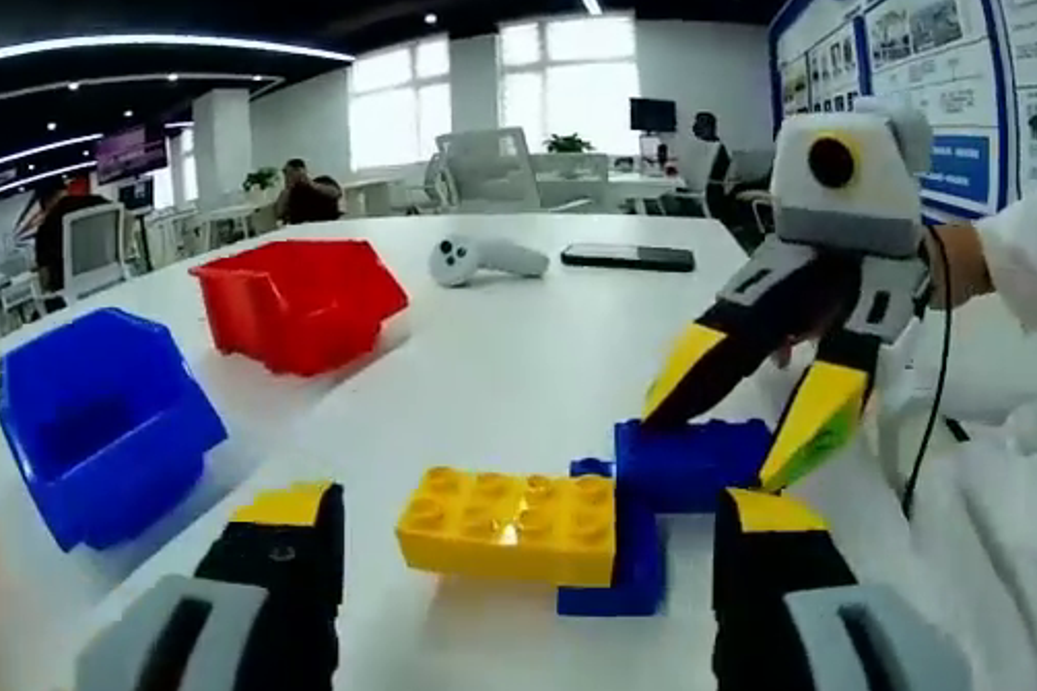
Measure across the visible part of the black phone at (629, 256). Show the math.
Physical size: about 16.5 cm
Edge pixels: (561, 252), (693, 261)
Apparent size = sqrt((693 - 561)^2 + (261 - 252)^2) = 132 px
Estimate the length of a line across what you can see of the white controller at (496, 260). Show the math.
Physical size: about 13.0 cm
Edge pixels: (429, 260), (547, 260)
Apparent size = 547 - 429 = 118 px
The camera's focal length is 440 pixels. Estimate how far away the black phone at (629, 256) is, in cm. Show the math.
Distance = focal length * physical size / apparent size = 440 * 16.5 / 132 = 55.0 cm
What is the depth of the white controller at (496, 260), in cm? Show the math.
Distance = focal length * physical size / apparent size = 440 * 13.0 / 118 = 48.5 cm
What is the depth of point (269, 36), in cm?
345.9
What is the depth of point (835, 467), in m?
0.160
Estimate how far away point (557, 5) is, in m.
3.913
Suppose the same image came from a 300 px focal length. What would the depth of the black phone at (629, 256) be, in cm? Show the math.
Distance = focal length * physical size / apparent size = 300 * 16.5 / 132 = 37.5 cm
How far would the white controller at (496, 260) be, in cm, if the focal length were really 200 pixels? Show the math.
Distance = focal length * physical size / apparent size = 200 * 13.0 / 118 = 22.0 cm
